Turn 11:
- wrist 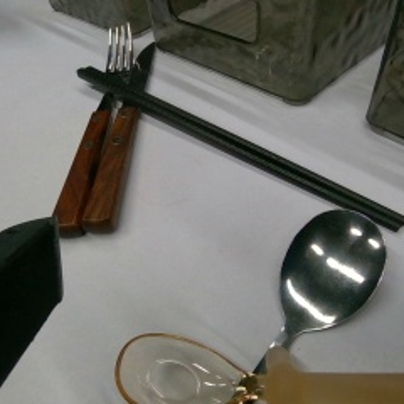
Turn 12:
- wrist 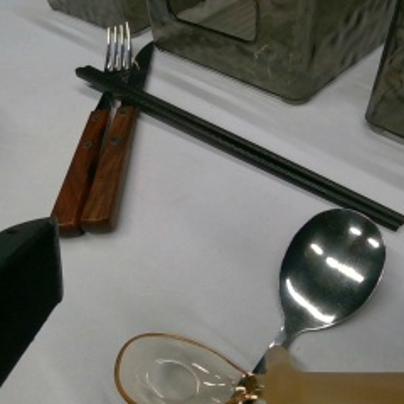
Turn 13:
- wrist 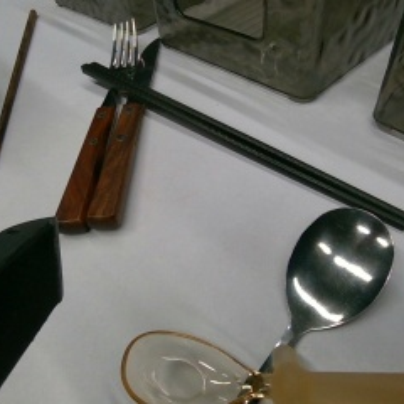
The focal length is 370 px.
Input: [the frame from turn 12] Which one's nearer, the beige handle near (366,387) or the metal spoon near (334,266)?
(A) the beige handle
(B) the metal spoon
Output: A
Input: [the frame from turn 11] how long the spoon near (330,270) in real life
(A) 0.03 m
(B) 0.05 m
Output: B
